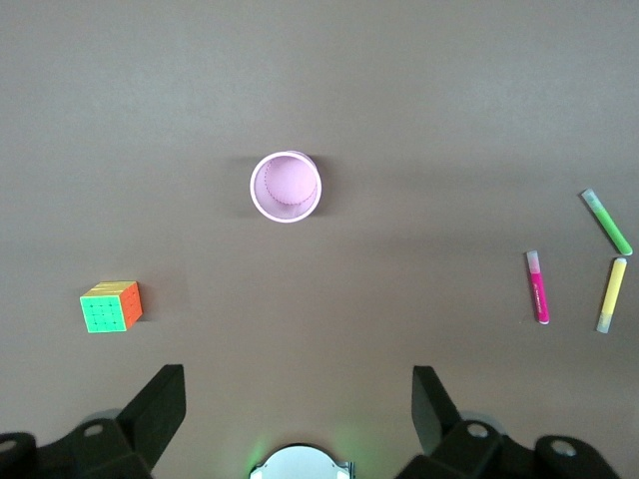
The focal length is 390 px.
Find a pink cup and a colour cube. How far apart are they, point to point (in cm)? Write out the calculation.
Pink cup: at (285, 180), depth ~ 57.4 cm
Colour cube: at (112, 308), depth ~ 57.6 cm
Gap in the image plane ~ 32.2 cm
Depth gap = 57.6 - 57.4 = 0.2 cm
Total distance = sqrt(gap in the image plane**2 + depth gap**2) = sqrt(32.2**2 + 0.2**2) = 32.2 cm
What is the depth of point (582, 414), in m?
0.708
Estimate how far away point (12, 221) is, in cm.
59.1
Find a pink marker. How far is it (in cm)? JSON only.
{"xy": [533, 258], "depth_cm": 61.6}
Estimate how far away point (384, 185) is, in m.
0.585
